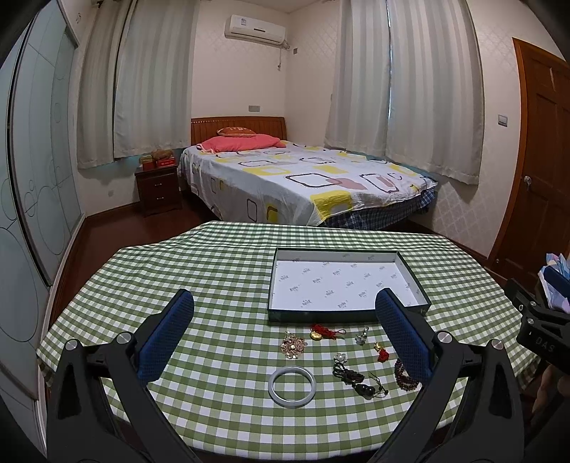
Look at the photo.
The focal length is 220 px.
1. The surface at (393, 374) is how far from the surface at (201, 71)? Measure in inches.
119.3 in
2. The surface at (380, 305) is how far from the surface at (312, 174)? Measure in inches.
43.4 in
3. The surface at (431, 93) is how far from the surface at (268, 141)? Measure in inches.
70.8 in
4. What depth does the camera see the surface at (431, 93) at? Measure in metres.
1.268 m
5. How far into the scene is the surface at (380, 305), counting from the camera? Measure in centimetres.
10.3 cm
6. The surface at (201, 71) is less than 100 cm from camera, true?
no
